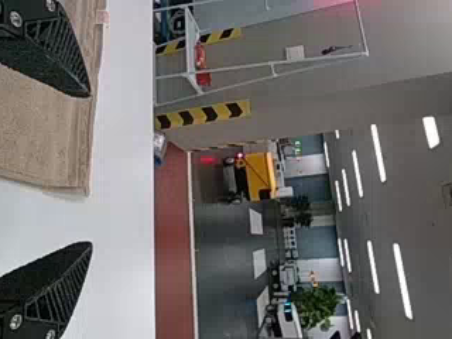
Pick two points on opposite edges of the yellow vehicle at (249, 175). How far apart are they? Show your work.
Actual size ~ 72.6 cm
Endpoints: (247, 155), (252, 201)
Apparent size = sqrt((252 - 247)**2 + (201 - 155)**2) = 46 px
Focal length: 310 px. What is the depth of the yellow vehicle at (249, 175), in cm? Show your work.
Depth = focal length * actual size / apparent size = 310 * 72.6 / 46 = 489.3 cm
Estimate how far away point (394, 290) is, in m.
6.01
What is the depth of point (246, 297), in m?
5.32
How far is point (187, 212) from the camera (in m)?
3.15
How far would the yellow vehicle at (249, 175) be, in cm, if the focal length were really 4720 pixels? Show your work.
Depth = focal length * actual size / apparent size = 4720 * 72.6 / 46 = 7449.4 cm
